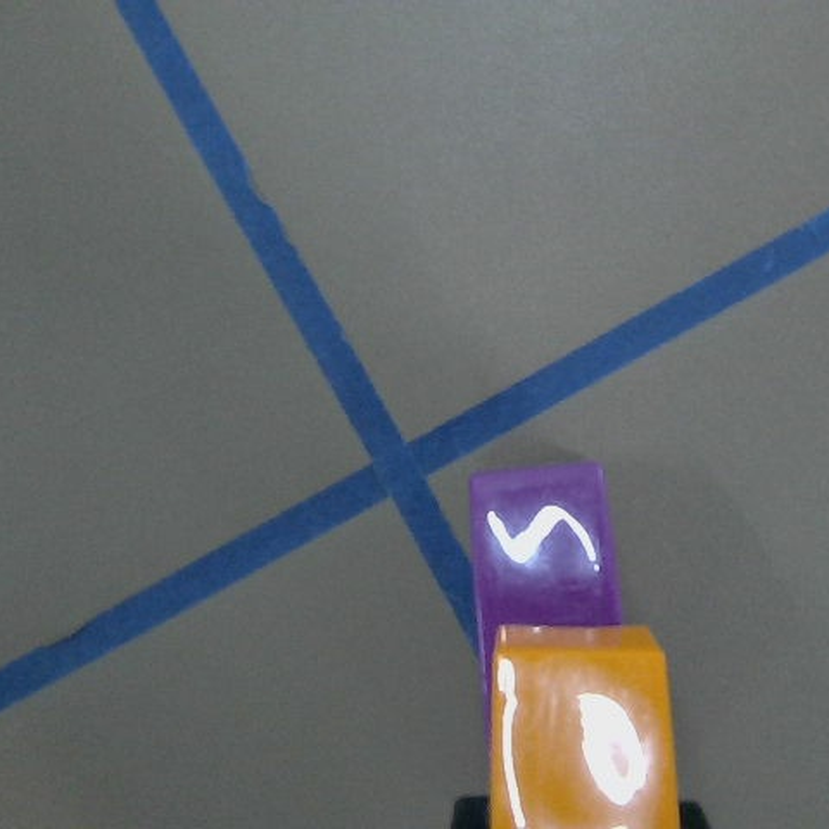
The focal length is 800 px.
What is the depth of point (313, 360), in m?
0.21
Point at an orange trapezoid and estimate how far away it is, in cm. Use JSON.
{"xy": [581, 734], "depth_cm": 13.9}
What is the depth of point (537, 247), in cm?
20.8
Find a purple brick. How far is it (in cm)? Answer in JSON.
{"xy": [546, 550], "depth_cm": 17.6}
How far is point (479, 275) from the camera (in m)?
0.21
